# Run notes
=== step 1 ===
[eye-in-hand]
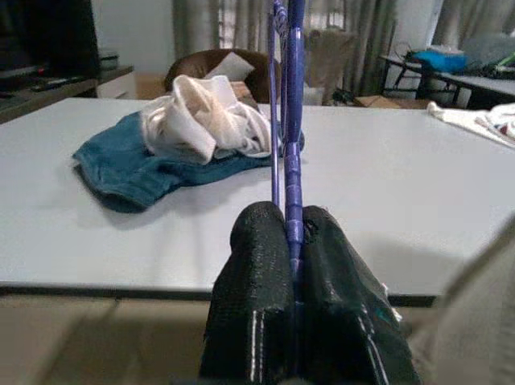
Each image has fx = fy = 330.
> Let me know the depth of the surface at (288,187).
About 0.088 m.
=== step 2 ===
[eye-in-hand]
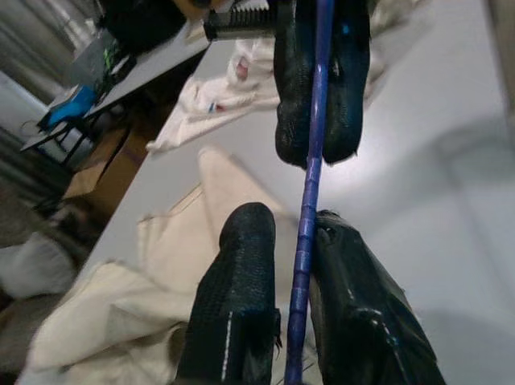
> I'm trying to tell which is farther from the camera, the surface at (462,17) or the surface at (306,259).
The surface at (462,17) is the farther one.
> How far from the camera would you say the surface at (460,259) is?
That's 0.279 m.
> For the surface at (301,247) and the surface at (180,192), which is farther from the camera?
It would be the surface at (180,192).
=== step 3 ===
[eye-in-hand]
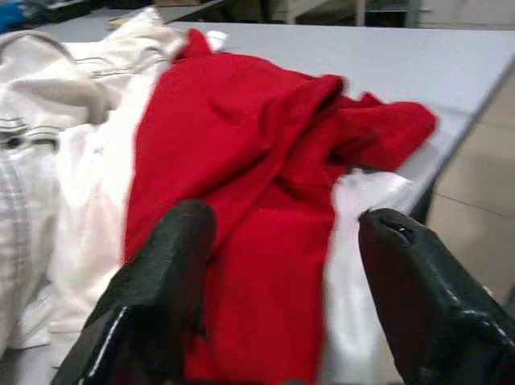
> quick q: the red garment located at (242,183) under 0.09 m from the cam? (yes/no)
no
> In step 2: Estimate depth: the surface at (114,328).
Approximately 0.334 m.
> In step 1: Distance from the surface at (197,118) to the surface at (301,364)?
They're about 0.341 m apart.
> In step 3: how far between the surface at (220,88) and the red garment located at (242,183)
Estimated: 0.093 m.
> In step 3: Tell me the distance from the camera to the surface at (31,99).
Looks like 0.212 m.
